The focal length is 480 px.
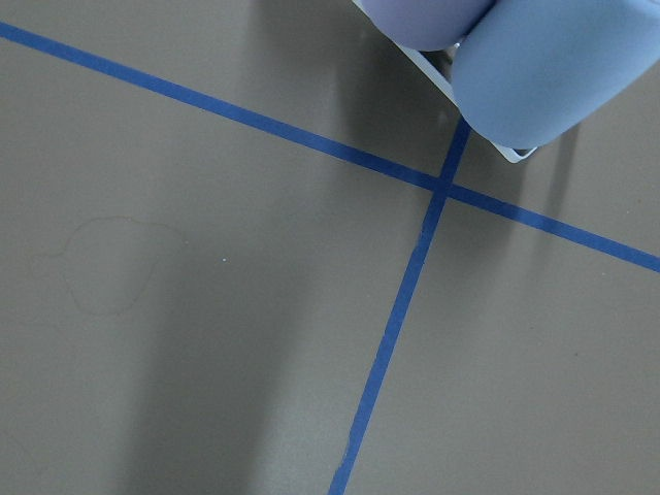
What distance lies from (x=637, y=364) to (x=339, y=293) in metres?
0.215

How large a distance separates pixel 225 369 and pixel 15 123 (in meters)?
0.222

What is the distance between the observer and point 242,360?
1.070ft

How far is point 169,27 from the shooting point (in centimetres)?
32.8

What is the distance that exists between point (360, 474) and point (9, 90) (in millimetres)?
357

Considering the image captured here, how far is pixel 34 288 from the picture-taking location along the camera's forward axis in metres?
0.323

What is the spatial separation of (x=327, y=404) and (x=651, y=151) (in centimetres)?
28.9

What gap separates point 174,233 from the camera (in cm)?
32.6

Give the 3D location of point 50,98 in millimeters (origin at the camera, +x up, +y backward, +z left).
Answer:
(101, -325, 192)

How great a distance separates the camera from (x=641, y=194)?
0.335 meters

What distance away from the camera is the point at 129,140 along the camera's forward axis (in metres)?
0.326

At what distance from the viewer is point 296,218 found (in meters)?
0.328

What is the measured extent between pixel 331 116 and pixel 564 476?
0.980 ft

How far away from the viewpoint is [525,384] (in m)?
0.330

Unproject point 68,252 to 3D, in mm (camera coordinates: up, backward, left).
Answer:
(-4, -324, 178)

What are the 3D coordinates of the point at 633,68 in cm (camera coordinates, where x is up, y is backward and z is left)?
(7.5, -20.0, -12.8)

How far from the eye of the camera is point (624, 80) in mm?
206

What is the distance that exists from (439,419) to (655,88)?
279 mm
